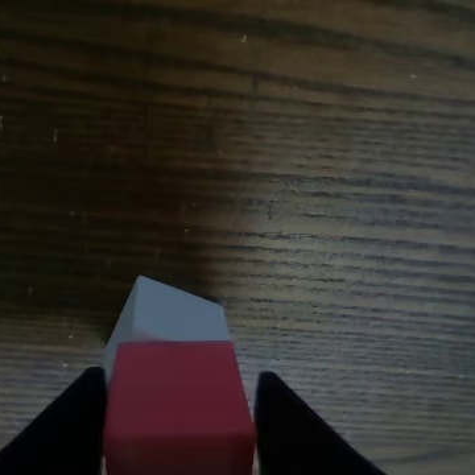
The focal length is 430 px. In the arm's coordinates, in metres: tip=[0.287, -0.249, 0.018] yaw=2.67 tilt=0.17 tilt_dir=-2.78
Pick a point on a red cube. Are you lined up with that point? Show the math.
Red cube: pixel (174, 416)
Spot straight below the gripper: (171, 327)
Gap right in the picture ≈ -0.001 m
Gap up in the picture ≈ 0.012 m, ignoring height (the point only appears below the landing spot because of the viewpoint)
Picture right, in the arm's axes = (cos(yaw), sin(yaw)) = (cos(2.67), sin(2.67)) = (-0.891, 0.454)
Picture up, in the arm's axes = (-sin(yaw), cos(yaw)) = (-0.454, -0.891)
Move = gap right × picture right + gap up × picture up = -0.001 × (-0.891, 0.454) + 0.012 × (-0.454, -0.891) = (-0.005, -0.011) m
New position = tip + move = (0.287, -0.249) + (-0.005, -0.011) = (0.282, -0.260) m
Length of the move = √((-0.005)² + (-0.011)²) = 0.012 m
Lined up (within 0.02 m)? 0.012 < 0.02, so yes
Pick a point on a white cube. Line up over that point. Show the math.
White cube: pixel (174, 314)
Spot straight below the gripper: (171, 327)
Gap right in the picture ≈ 0.000 m
Gap up in the picture ≈ 0.010 m
Picture right, in the arm's axes = (cos(yaw), sin(yaw)) = (cos(2.67), sin(2.67)) = (-0.891, 0.454)
Picture up, in the arm's axes = (-sin(yaw), cos(yaw)) = (-0.454, -0.891)
Move = gap right × picture right + gap up × picture up = 0.000 × (-0.891, 0.454) + 0.010 × (-0.454, -0.891) = (-0.005, -0.009) m
New position = tip + move = (0.287, -0.249) + (-0.005, -0.009) = (0.282, -0.258) m
Length of the move = √((-0.005)² + (-0.009)²) = 0.010 m
Lined up already (within 0.02 m)? 0.010 < 0.02, so yes
